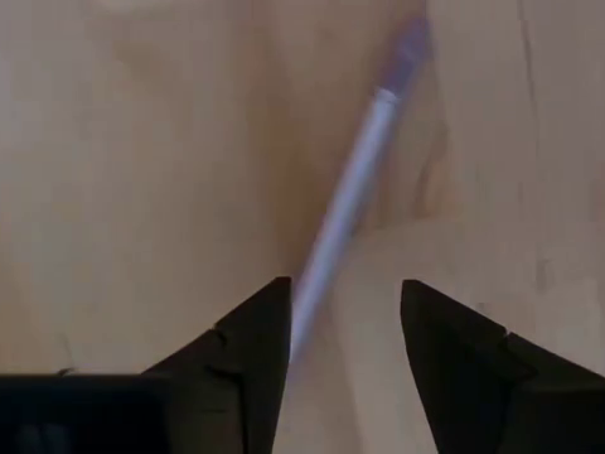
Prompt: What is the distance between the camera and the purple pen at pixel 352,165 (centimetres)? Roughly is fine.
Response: 13 centimetres.

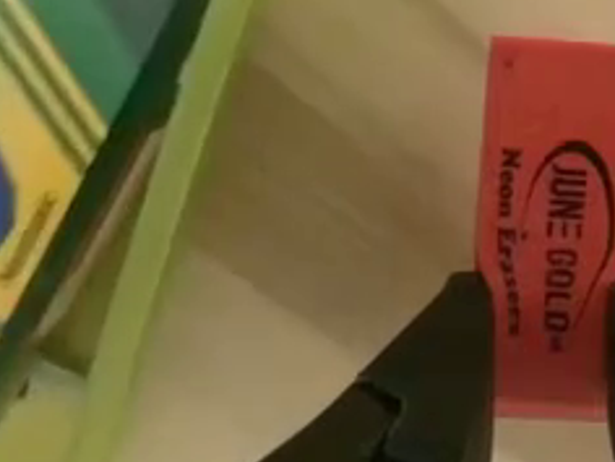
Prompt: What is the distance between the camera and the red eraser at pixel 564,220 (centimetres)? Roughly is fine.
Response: 10 centimetres.

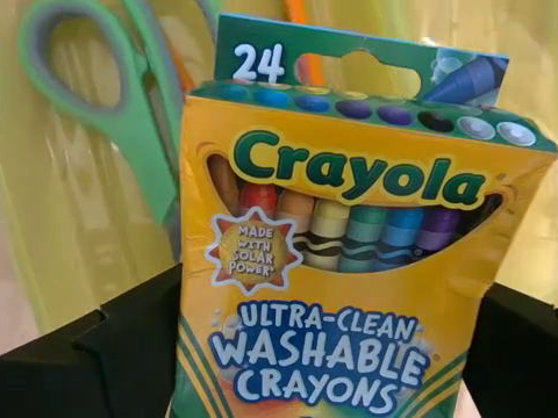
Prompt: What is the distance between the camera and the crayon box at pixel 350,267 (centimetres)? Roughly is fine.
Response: 7 centimetres.

